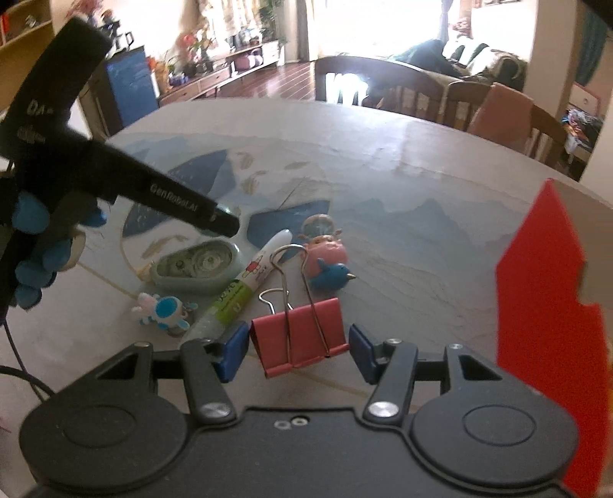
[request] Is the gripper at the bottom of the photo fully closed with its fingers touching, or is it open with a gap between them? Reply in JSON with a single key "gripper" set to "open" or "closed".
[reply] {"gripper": "open"}
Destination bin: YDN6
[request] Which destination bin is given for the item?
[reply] YDN6
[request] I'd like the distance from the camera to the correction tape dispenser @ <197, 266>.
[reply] 22 cm
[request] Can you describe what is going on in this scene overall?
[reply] A black gripper is holding a red binder clip above a table in a home. Small items, including a marker and some little toy figures, sit on the table behind the clip, and another black device with blue fingertips reaches in from the left. A red box stands on the right, with chairs and a bright living area in the background.
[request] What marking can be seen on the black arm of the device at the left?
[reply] It has small white lettering printed along it.
